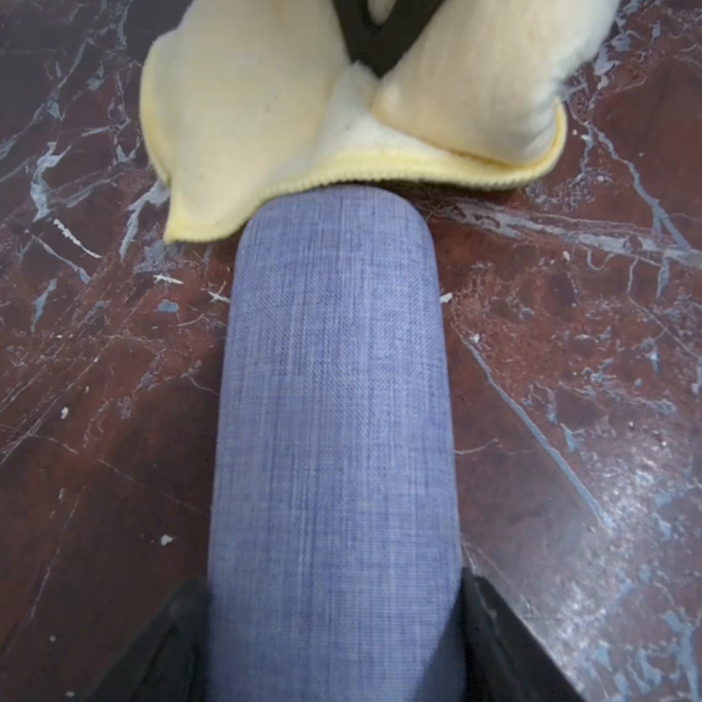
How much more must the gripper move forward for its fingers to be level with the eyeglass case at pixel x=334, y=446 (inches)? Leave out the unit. 0.5
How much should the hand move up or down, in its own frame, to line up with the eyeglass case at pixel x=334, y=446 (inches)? 1.2 up
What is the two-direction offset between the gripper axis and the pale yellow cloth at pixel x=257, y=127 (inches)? 1.1 to the left, 3.6 up
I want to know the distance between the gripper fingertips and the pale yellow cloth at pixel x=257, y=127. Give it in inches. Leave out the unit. 5.5
